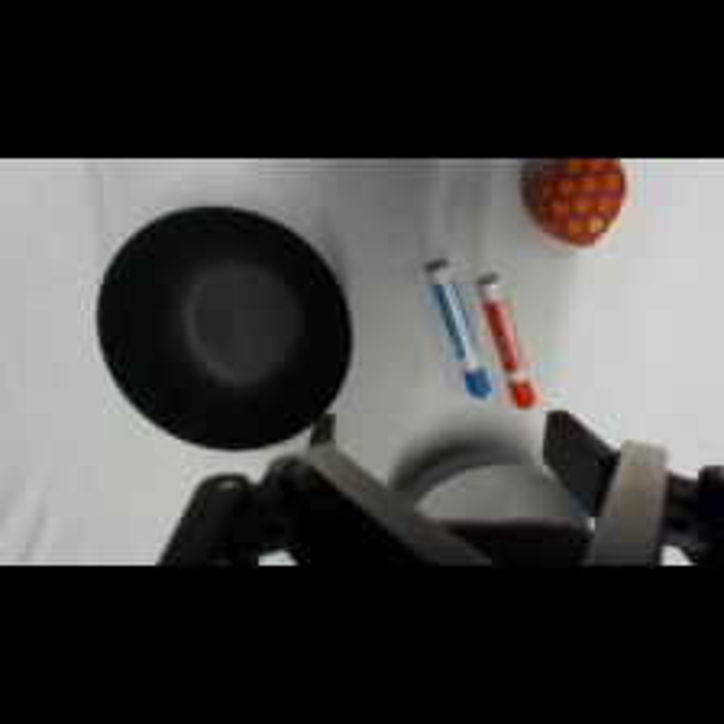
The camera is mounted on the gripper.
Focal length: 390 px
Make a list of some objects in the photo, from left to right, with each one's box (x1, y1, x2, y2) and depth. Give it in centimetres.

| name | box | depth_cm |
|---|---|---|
| black bowl | [97, 207, 352, 449] | 32.6 |
| blue marker | [430, 262, 491, 398] | 31.4 |
| red marker | [482, 278, 537, 410] | 32.4 |
| orange patterned ball | [527, 158, 627, 246] | 26.5 |

